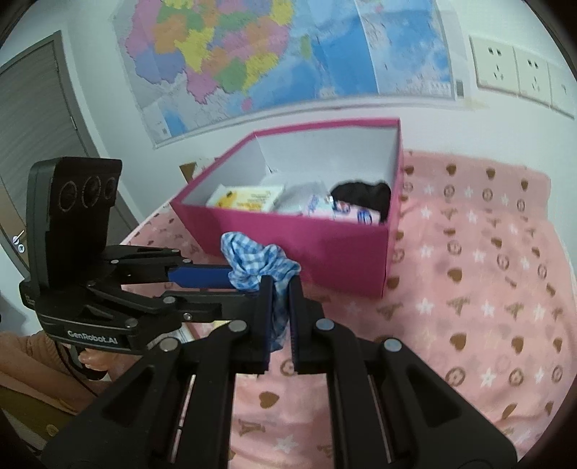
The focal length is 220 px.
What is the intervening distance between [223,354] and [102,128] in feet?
4.852

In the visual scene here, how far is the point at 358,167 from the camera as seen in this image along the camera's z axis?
0.373 m

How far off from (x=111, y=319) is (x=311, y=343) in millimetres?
92

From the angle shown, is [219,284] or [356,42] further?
[356,42]

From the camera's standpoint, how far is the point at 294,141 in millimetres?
402

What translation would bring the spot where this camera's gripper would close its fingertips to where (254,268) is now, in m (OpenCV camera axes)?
(-0.016, -0.011, 0.004)

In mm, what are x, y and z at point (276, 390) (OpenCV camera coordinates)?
(-3, 150, 162)

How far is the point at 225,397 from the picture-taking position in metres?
0.046

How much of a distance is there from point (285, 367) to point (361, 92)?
1.307 ft

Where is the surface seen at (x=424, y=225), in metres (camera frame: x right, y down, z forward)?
(0.198, -0.001, 0.256)

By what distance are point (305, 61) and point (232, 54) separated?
0.165 metres

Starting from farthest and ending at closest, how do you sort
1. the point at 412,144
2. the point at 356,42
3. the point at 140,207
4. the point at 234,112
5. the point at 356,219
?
the point at 140,207, the point at 234,112, the point at 412,144, the point at 356,42, the point at 356,219

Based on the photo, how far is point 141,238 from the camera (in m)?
0.459

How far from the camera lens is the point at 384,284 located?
0.194m

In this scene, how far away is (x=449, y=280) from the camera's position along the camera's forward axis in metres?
0.183

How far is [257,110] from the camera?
0.428 meters

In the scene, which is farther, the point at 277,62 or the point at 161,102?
the point at 161,102

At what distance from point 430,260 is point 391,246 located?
7.6cm

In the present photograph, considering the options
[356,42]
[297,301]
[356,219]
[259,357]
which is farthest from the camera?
[356,42]

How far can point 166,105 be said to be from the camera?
0.546m

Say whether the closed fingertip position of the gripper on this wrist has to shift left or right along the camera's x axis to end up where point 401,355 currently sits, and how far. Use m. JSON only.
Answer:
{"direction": "right", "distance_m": 0.039}

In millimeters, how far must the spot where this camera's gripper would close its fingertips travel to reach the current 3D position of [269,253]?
22

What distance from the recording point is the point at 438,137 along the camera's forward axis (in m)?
0.278

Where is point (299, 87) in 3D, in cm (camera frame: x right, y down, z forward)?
(3.7, -25.5, 35.0)

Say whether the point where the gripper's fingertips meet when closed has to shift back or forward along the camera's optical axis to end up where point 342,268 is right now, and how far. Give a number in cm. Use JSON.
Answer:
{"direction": "forward", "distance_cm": 6.9}

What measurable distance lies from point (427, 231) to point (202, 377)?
0.295 m

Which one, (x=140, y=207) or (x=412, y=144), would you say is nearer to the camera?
(x=412, y=144)
